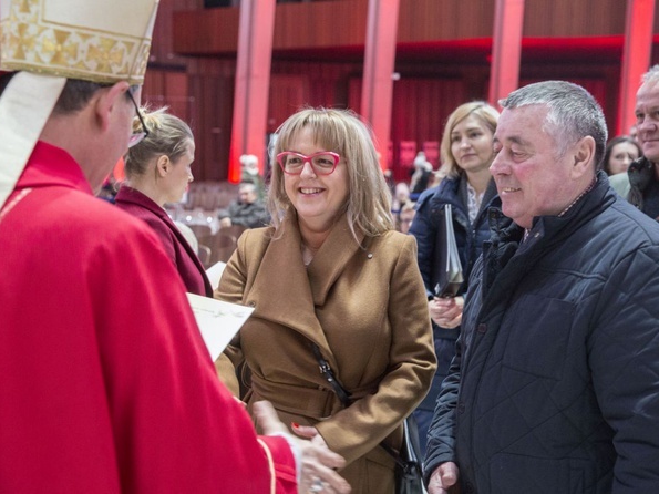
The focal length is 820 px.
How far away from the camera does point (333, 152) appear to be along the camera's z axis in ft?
7.07

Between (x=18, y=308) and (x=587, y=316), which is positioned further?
(x=587, y=316)

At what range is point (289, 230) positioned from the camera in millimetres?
2193

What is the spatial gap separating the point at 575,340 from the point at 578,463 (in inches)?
9.5

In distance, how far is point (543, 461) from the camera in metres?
1.61

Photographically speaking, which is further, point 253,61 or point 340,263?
point 253,61

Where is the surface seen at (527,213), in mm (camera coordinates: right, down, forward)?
(424, -72, 1753)

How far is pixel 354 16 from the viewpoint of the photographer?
17073mm

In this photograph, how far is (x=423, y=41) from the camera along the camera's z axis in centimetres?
1670

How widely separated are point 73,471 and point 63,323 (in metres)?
0.18

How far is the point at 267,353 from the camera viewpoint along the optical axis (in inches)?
80.1

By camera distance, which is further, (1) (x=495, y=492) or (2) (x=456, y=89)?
(2) (x=456, y=89)

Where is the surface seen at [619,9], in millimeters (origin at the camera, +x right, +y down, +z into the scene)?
(5357, -4386, 15104)

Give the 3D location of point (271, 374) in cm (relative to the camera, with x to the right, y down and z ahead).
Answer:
(-14, 32, 204)

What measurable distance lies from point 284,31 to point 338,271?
55.0 ft

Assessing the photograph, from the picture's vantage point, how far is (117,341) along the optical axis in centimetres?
104

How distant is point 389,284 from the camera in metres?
2.08

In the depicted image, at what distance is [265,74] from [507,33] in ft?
14.0

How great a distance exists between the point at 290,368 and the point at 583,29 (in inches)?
588

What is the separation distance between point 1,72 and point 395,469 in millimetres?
1407

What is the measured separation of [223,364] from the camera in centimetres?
207

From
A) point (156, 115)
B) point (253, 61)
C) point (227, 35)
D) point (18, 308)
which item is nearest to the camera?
point (18, 308)

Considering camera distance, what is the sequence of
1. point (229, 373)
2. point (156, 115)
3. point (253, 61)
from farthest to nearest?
1. point (253, 61)
2. point (156, 115)
3. point (229, 373)
